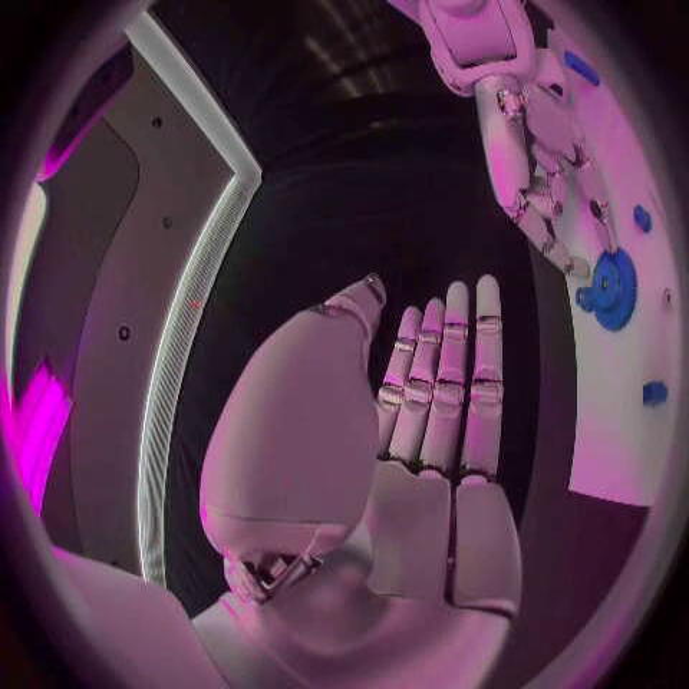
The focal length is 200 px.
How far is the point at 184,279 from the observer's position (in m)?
1.035

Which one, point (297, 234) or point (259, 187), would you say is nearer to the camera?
point (297, 234)

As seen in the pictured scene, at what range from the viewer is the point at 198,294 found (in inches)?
43.33

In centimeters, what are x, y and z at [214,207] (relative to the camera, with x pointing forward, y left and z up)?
(113.6, 101.0, 83.6)

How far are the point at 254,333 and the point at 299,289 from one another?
10.57 inches

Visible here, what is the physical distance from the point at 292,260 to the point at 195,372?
0.818m

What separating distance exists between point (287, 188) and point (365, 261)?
794 millimetres

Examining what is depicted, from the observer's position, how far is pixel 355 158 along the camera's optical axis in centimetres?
90.1

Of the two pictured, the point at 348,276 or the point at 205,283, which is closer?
the point at 348,276

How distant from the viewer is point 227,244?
1185 mm

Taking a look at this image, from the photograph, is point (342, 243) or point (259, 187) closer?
point (342, 243)

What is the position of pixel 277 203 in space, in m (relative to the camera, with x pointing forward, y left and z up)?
(1.059, 0.437, 0.715)

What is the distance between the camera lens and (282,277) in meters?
0.856

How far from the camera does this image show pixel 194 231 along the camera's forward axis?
3.461 feet

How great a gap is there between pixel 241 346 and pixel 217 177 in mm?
1170

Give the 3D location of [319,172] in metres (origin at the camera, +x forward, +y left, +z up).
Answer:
(0.985, 0.164, 0.823)

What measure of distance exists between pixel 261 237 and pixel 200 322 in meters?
0.629

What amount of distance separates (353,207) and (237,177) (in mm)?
1127

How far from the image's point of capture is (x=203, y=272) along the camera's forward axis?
1106mm

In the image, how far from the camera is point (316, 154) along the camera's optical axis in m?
1.055

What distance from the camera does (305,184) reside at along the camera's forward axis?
100.4 cm
